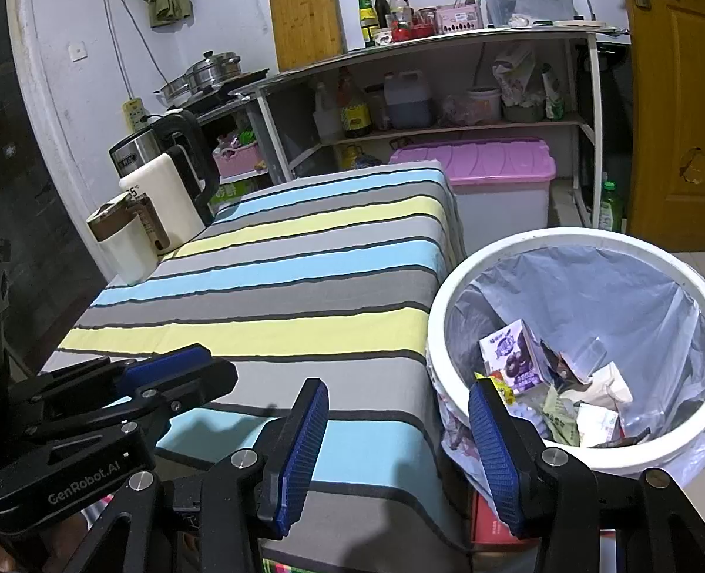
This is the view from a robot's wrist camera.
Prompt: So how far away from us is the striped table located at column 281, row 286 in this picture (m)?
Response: From the viewpoint of this photo, the striped table located at column 281, row 286 is 0.377 m away.

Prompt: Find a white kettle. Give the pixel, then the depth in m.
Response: column 164, row 198, 0.540 m

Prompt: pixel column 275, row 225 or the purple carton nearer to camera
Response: Depth-wise, of pixel column 275, row 225 and the purple carton, the nearer is the purple carton.

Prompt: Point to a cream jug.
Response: column 123, row 245

